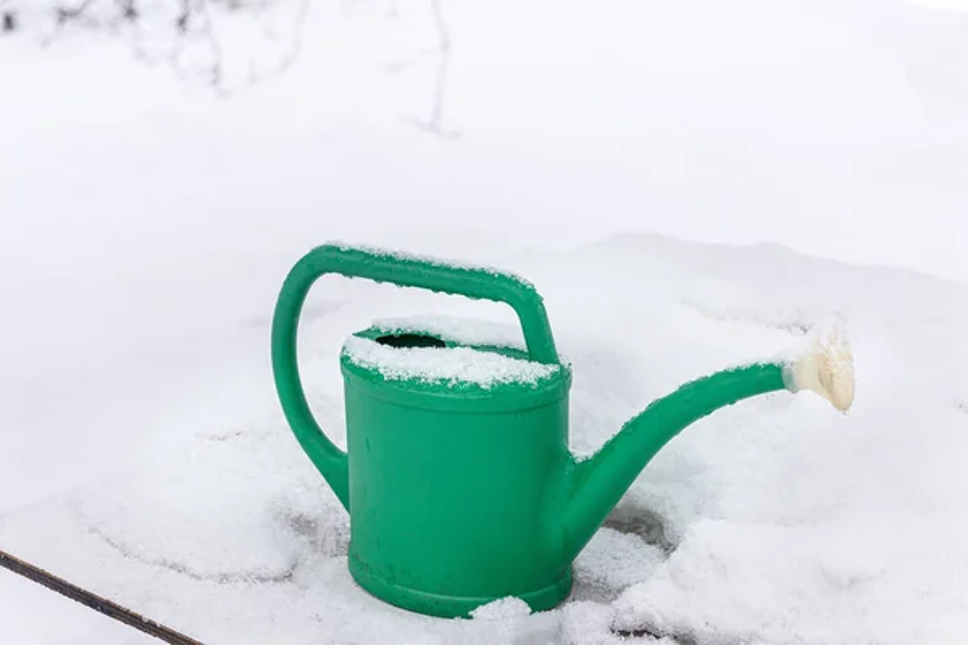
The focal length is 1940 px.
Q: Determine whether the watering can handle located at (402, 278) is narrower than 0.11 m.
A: No.
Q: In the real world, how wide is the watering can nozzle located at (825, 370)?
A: 0.06 m or so.
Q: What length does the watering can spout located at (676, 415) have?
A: Probably 0.33 m.
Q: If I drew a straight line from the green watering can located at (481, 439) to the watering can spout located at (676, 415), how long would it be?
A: I get 0.19 m.
